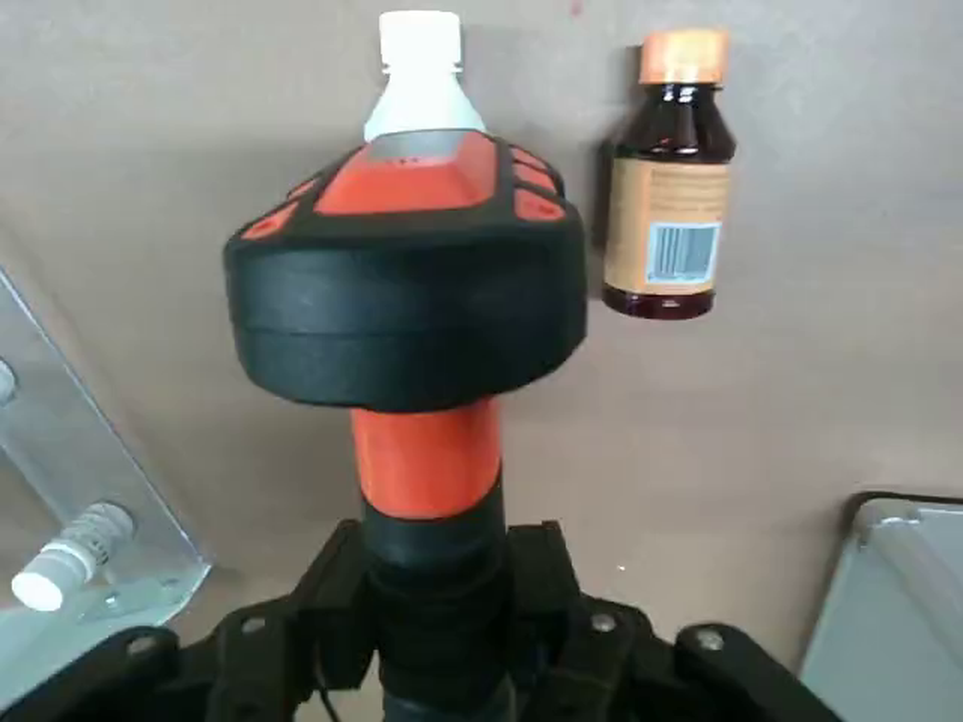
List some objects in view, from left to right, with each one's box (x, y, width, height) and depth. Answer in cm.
small white bottle: [11, 502, 124, 110]; 31.0 cm
small white bottle: [364, 11, 121, 130]; 20.0 cm
brown bottle: [603, 29, 133, 291]; 20.4 cm

